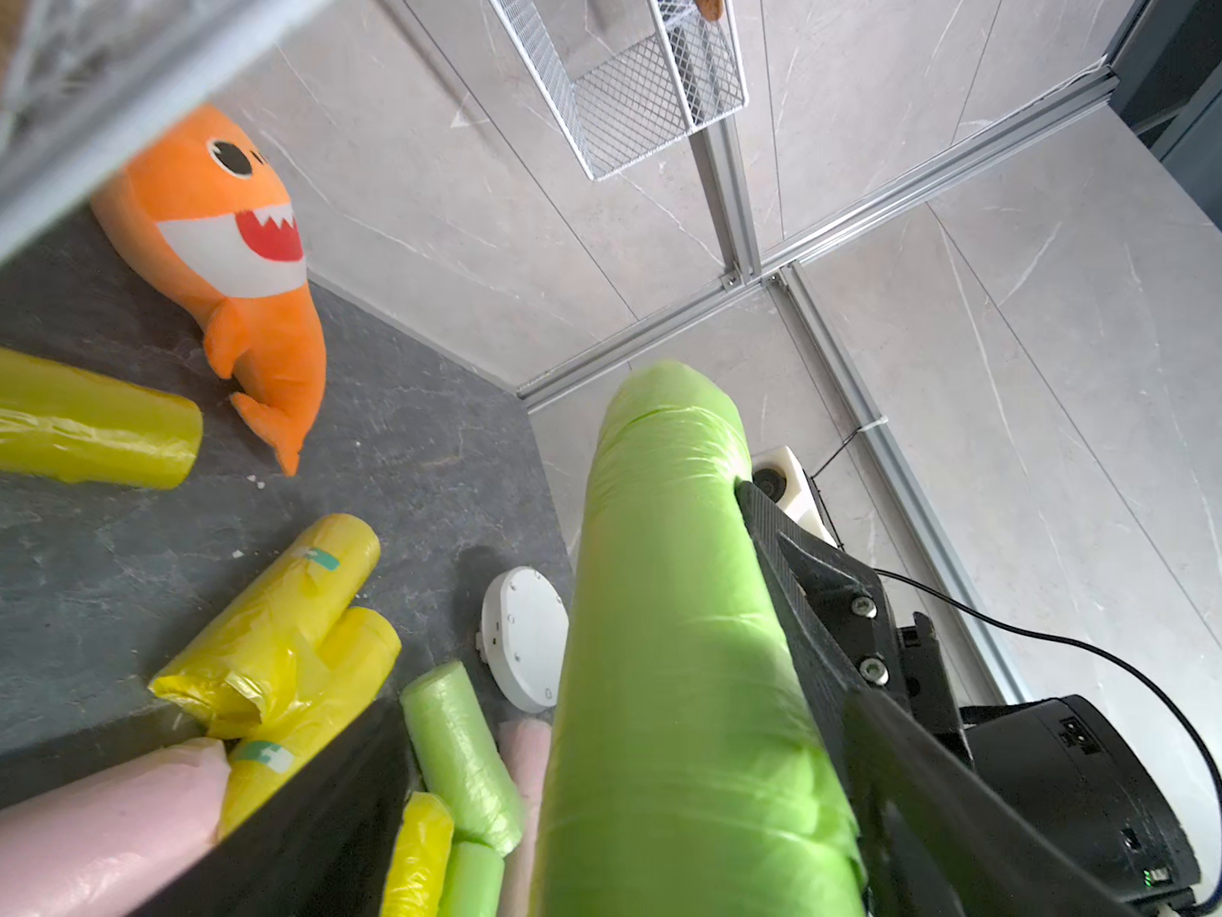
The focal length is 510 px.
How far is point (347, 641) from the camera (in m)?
0.32
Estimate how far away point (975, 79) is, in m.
0.63
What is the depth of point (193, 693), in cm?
26.3
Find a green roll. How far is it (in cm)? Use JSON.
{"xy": [463, 769], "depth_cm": 37.8}
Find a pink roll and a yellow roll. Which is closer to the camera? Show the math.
Pink roll: pixel (86, 848), depth ≈ 19.1 cm
Yellow roll: pixel (249, 666), depth ≈ 26.0 cm
Compare the depths: 19.1 < 26.0
Closer to the camera: pink roll
